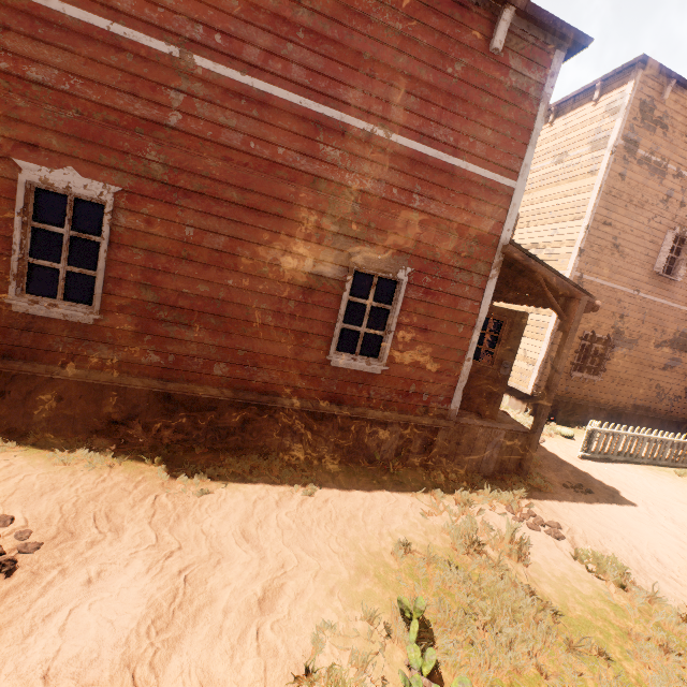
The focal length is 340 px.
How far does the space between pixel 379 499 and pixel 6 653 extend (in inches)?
151

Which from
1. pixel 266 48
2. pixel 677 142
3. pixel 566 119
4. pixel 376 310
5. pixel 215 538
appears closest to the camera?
pixel 215 538

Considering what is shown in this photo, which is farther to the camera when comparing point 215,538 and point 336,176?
point 336,176

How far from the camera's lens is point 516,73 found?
5094mm

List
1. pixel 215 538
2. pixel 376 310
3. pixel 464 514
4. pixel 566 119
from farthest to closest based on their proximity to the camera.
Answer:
1. pixel 566 119
2. pixel 376 310
3. pixel 464 514
4. pixel 215 538

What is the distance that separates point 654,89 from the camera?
10.3 meters

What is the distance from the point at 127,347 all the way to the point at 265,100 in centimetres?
366

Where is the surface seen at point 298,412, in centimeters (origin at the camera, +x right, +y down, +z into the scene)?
(-71, 110, 546)

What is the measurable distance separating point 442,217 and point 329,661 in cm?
536

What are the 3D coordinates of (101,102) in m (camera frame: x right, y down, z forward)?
(-2.78, -2.77, 3.95)

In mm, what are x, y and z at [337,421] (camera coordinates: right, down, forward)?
(-97, 1283, 5664)

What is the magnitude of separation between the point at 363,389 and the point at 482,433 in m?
2.53

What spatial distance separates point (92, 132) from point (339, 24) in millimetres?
3321

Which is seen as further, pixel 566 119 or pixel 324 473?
pixel 566 119

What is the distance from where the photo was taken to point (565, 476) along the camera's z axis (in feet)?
24.6

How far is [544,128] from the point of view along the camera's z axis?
515 inches

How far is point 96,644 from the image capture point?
242cm

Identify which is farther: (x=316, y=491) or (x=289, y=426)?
(x=289, y=426)

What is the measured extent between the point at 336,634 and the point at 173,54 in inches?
245

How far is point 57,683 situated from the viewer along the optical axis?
2.17 metres

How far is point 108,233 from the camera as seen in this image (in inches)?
165

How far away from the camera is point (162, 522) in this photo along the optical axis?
3637 mm

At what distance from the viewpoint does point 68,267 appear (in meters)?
4.25
